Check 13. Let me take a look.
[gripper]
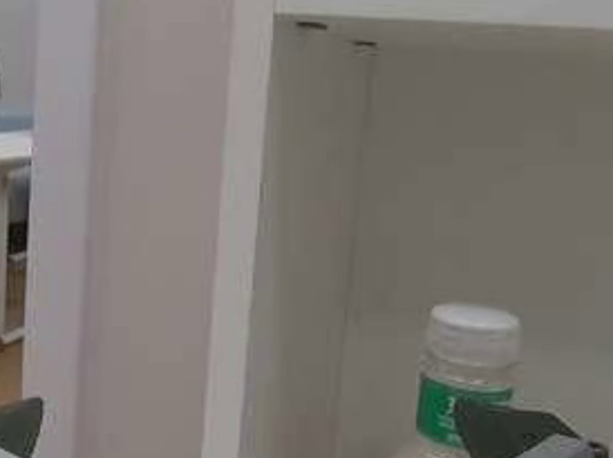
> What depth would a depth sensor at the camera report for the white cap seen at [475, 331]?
39.0 cm
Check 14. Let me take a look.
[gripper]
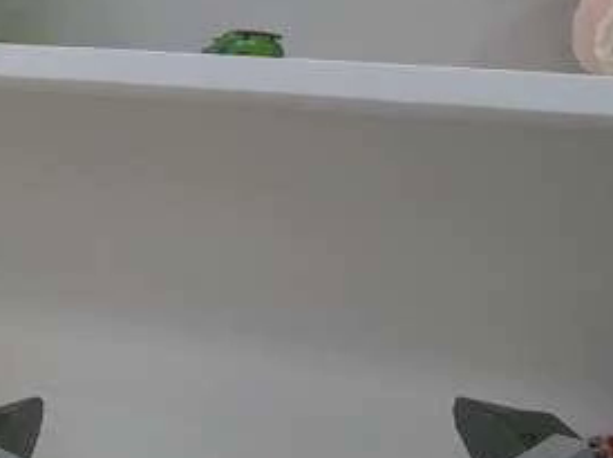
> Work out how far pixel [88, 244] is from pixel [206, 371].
14.5 cm
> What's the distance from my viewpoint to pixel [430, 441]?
68.3 cm
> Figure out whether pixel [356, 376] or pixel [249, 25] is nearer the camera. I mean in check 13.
pixel [249, 25]
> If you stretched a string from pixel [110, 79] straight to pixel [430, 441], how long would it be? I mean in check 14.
38.4 cm
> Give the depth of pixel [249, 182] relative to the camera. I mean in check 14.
69.1 cm
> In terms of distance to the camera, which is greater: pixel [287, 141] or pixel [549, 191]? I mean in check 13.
pixel [549, 191]
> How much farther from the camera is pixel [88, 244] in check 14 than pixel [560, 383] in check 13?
12.3 cm
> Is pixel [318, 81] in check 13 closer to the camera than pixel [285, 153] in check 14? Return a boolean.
true
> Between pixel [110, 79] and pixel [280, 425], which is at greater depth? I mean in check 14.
pixel [280, 425]
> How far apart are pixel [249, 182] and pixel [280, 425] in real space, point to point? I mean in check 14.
19.5 cm
